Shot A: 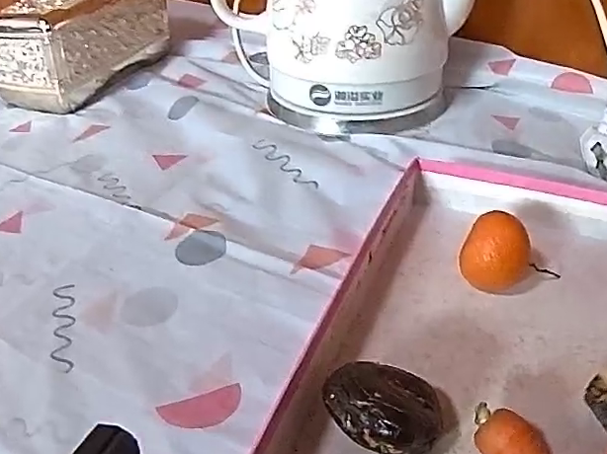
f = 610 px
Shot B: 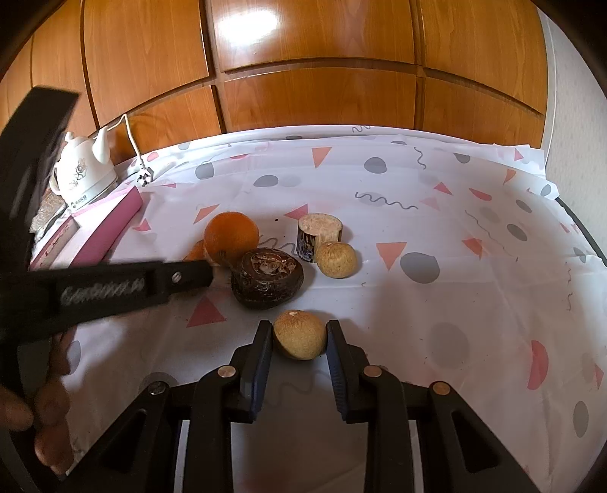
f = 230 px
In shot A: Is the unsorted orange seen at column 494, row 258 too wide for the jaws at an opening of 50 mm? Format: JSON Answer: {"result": false}
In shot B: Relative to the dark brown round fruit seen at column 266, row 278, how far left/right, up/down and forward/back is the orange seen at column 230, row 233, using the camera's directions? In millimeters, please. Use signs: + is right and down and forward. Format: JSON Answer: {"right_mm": -27, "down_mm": -29, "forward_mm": 19}
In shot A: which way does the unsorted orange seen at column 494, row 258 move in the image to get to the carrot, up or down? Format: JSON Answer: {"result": "down"}
